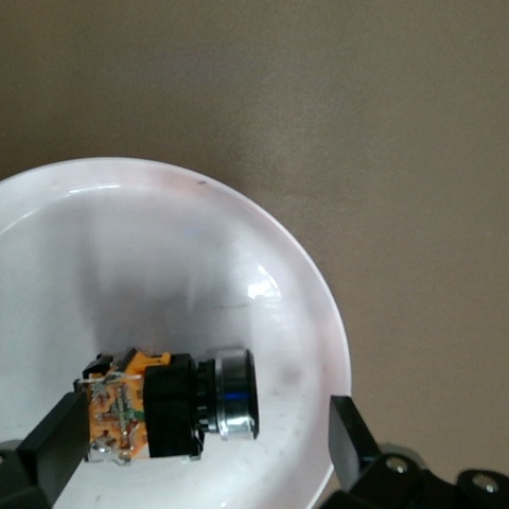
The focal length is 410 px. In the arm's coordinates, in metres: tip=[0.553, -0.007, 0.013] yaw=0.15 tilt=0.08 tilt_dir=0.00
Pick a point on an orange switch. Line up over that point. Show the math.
Orange switch: pixel (169, 407)
Spot straight below the gripper: (213, 405)
Offset right in the image ≈ -0.017 m
Offset up in the image ≈ 0.005 m
Image right, in the arm's axes = (cos(yaw), sin(yaw)) = (cos(0.15), sin(0.15)) = (0.989, 0.149)
Image up, in the arm's axes = (-sin(yaw), cos(yaw)) = (-0.149, 0.989)
Move = offset right × image right + offset up × image up = -0.017 × (0.989, 0.149) + 0.005 × (-0.149, 0.989) = (-0.018, 0.002) m
New position = tip + move = (0.553, -0.007) + (-0.018, 0.002) = (0.535, -0.005) m
Distance to move = √((-0.018)² + 0.002²) = 0.018 m
Lined up to begin with (within 0.02 m)? 0.018 < 0.02, so yes
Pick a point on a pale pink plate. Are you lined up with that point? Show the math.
Pale pink plate: pixel (111, 256)
Spot straight below the gripper: (213, 405)
Offset right in the image ≈ -0.041 m
Offset up in the image ≈ 0.060 m
Image right, in the arm's axes = (cos(yaw), sin(yaw)) = (cos(0.15), sin(0.15)) = (0.989, 0.149)
Image up, in the arm's axes = (-sin(yaw), cos(yaw)) = (-0.149, 0.989)
Move = offset right × image right + offset up × image up = -0.041 × (0.989, 0.149) + 0.060 × (-0.149, 0.989) = (-0.049, 0.053) m
New position = tip + move = (0.553, -0.007) + (-0.049, 0.053) = (0.504, 0.046) m
Distance to move = √((-0.049)² + 0.053²) = 0.072 m
Lined up (within 0.02 m)? 0.072 ≥ 0.02, so no
